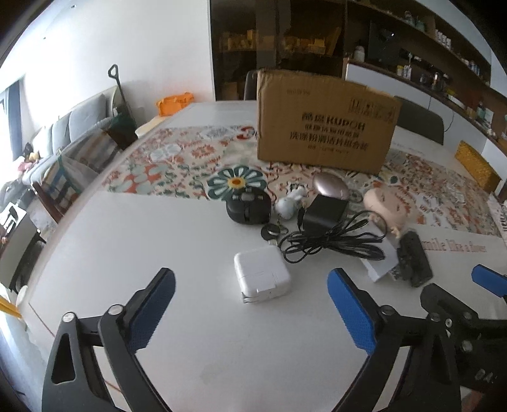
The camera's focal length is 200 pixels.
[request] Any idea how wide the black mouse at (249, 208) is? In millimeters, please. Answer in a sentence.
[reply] The width of the black mouse at (249, 208) is 53 mm.
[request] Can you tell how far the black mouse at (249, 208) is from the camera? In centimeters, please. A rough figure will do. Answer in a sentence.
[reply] The distance between the lens and the black mouse at (249, 208) is 22 cm.
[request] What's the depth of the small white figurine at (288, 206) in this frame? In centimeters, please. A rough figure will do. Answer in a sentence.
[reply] The range from the camera to the small white figurine at (288, 206) is 22 cm.
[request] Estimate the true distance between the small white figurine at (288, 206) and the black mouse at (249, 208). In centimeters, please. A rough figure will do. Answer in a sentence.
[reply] The direct distance between the small white figurine at (288, 206) and the black mouse at (249, 208) works out to 5 cm.
